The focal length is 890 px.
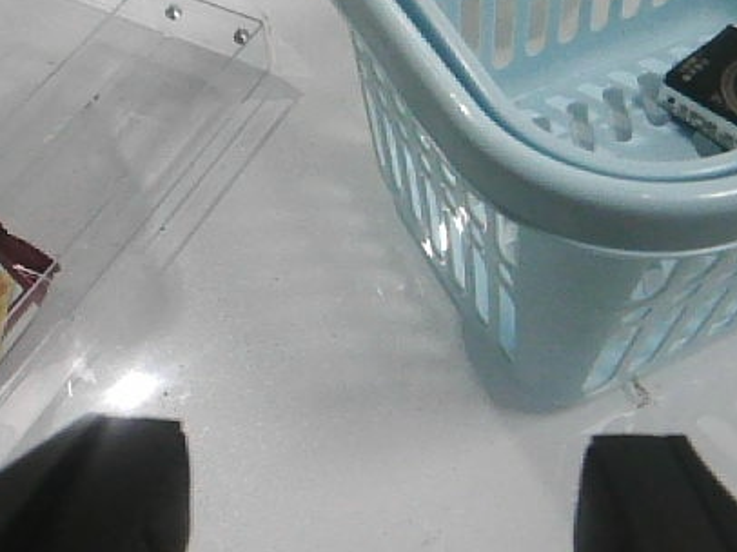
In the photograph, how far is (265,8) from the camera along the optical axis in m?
0.528

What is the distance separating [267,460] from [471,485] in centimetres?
8.5

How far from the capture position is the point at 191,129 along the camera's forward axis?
478mm

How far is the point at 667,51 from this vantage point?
0.477 meters

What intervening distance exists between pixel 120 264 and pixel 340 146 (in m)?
0.126

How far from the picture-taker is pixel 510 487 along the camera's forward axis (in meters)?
0.359

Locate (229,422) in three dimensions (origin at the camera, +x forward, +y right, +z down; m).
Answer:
(0.383, -0.059, 0.063)

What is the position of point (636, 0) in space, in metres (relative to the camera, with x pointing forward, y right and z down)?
(0.457, 0.138, -0.141)

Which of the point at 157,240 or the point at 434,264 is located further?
the point at 157,240

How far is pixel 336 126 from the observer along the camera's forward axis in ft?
1.551

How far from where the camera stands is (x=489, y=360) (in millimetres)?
391

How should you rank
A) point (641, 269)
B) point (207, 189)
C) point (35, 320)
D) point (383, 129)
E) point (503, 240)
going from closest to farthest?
point (641, 269), point (503, 240), point (383, 129), point (35, 320), point (207, 189)

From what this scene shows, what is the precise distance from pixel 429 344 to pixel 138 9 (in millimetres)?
282

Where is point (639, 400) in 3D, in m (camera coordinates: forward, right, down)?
(0.375, 0.115, 0.053)

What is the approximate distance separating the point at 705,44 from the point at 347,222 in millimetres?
200

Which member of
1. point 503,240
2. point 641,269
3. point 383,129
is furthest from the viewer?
point 383,129

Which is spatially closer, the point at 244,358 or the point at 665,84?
the point at 244,358

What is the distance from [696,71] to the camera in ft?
1.422

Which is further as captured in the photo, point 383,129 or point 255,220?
point 255,220

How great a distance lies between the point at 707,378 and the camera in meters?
0.379

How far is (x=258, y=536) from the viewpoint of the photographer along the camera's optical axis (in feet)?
1.166

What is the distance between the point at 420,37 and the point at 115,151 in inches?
10.87

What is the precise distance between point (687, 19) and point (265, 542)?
13.65 inches
